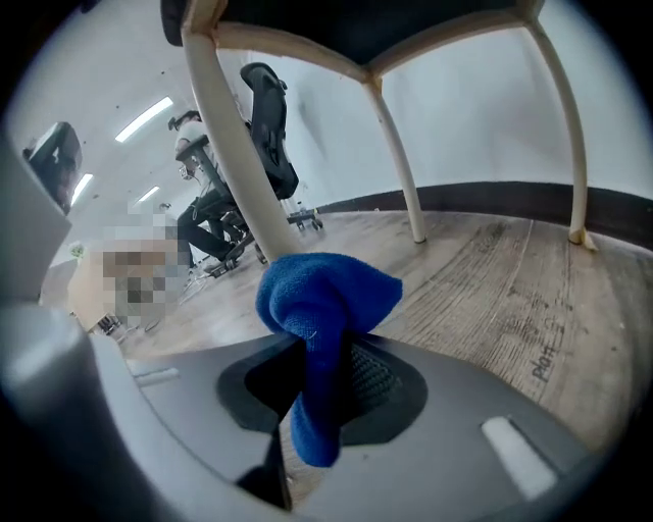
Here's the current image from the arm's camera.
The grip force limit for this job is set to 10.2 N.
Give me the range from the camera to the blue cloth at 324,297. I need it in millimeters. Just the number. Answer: 89
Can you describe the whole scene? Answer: The camera looks out low over a wood-look floor, with the pale legs of a piece of furniture standing close by and a white wall behind. In the background, a person sits on a black office chair under bright ceiling lights. Part of the left side of the view is blurred out with pixelation.
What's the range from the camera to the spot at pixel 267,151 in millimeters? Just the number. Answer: 708
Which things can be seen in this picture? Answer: A blue cloth, a grey gripper, pale furniture legs, office chairs, a seated person, ceiling lights, a white wall and a wood-look floor are in view.
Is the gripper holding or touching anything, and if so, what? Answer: Yes, it appears to be holding a bunched-up blue cloth.
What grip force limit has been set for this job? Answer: The grip force limit is 10.2 N.
